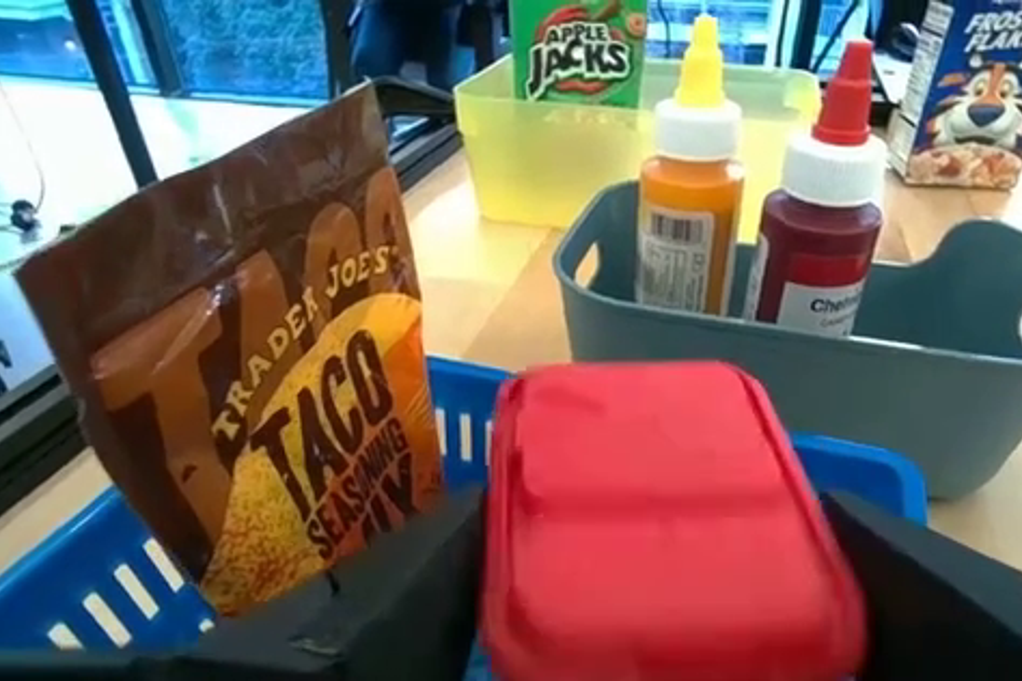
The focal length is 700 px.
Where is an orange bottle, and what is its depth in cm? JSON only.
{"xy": [693, 195], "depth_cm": 22.3}
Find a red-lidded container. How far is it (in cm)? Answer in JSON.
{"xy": [669, 557], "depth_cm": 8.2}
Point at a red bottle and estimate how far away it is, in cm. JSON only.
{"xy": [824, 205], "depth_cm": 19.4}
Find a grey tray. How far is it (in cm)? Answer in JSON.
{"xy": [967, 324], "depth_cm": 25.7}
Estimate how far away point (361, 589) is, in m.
0.071
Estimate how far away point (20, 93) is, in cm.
354.6
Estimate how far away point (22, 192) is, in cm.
258.9
